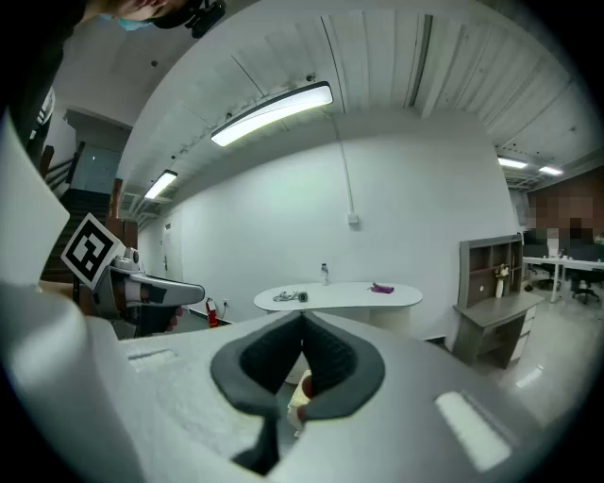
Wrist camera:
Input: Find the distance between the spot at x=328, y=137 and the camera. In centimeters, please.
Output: 137
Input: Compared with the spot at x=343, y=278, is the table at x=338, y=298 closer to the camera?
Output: yep
